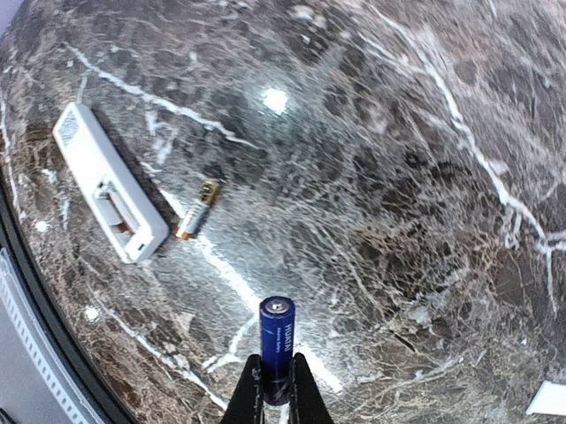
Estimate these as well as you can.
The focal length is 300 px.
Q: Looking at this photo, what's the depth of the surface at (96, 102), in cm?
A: Looks like 22.2cm.
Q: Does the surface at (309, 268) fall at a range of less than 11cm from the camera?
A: nope
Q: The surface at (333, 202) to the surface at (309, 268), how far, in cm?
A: About 4.0cm, straight-line.
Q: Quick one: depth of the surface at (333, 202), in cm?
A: 16.7cm, roughly.
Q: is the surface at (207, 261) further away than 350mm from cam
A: nope
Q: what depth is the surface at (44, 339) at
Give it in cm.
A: That's 24.5cm.
